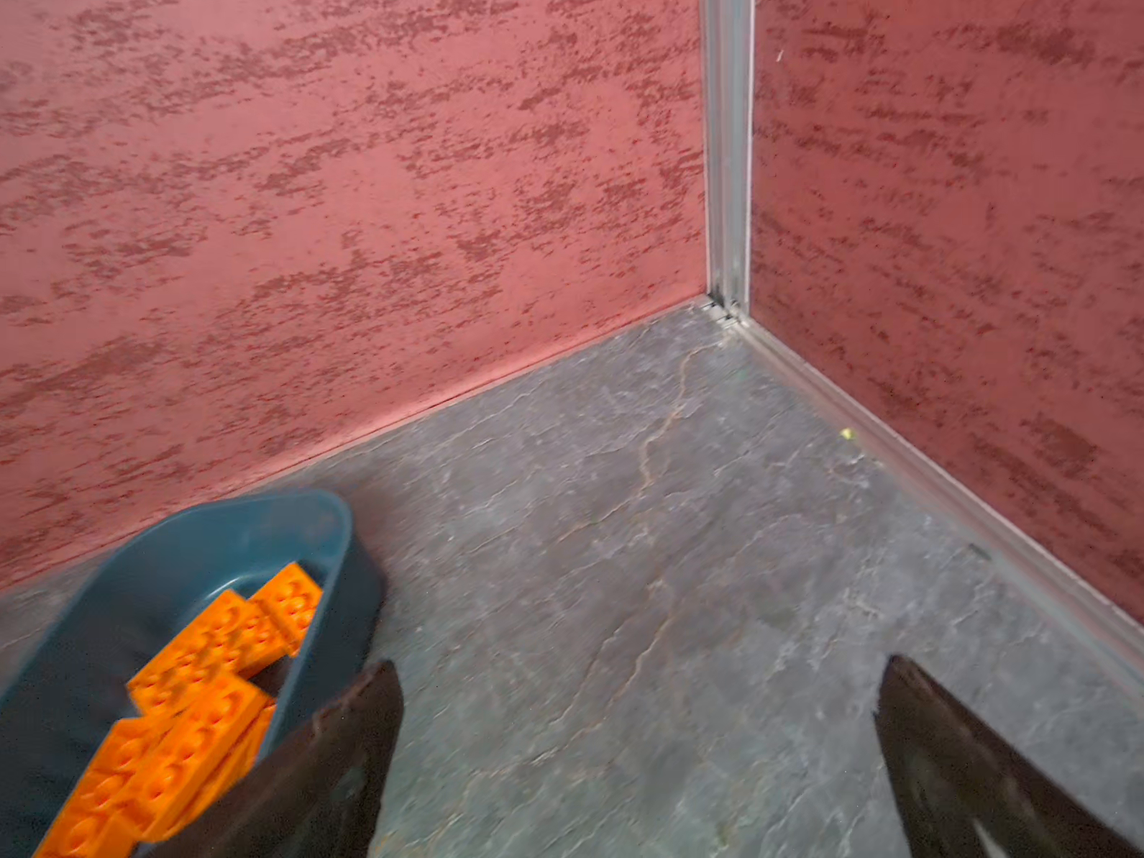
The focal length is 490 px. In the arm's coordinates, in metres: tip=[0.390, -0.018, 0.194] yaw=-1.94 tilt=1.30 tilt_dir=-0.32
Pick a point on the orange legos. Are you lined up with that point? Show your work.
Orange legos: at (203, 668)
Going straight down, the gripper lands at: (700, 853)
Offset right in the image ≈ -0.282 m
Offset up in the image ≈ 0.082 m
Image right, in the arm's axes = (cos(yaw), sin(yaw)) = (cos(-1.94), sin(-1.94)) = (-0.361, -0.933)
Image up, in the arm's axes = (-sin(yaw), cos(yaw)) = (0.933, -0.361)
Move = offset right × image right + offset up × image up = -0.282 × (-0.361, -0.933) + 0.082 × (0.933, -0.361) = (0.178, 0.234) m
New position = tip + move = (0.390, -0.018) + (0.178, 0.234) = (0.568, 0.216) m
Distance to move = √(0.178² + 0.234²) = 0.294 m
Lined up (within 0.02 m)? 0.294 ≥ 0.02, so no
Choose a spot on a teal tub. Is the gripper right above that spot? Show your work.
Teal tub: at (353, 592)
Going straight down, the gripper lands at: (700, 853)
Offset right in the image ≈ -0.187 m
Offset up in the image ≈ 0.109 m
Image right, in the arm's axes = (cos(yaw), sin(yaw)) = (cos(-1.94), sin(-1.94)) = (-0.361, -0.933)
Image up, in the arm's axes = (-sin(yaw), cos(yaw)) = (0.933, -0.361)
Move = offset right × image right + offset up × image up = -0.187 × (-0.361, -0.933) + 0.109 × (0.933, -0.361) = (0.169, 0.135) m
New position = tip + move = (0.390, -0.018) + (0.169, 0.135) = (0.559, 0.117) m
Distance to move = √(0.169² + 0.135²) = 0.216 m
Lined up (within 0.02 m)? 0.216 ≥ 0.02, so no
